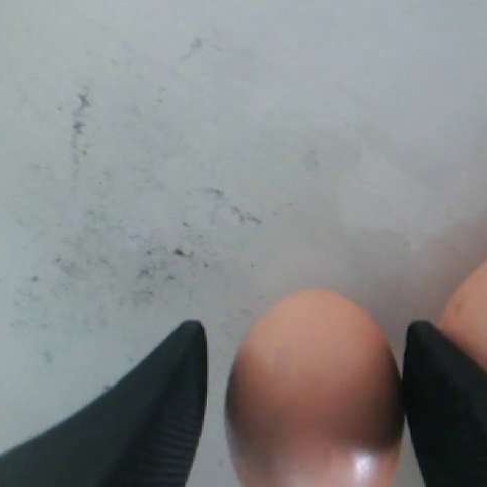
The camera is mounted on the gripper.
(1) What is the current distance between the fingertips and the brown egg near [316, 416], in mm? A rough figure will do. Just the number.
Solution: 21
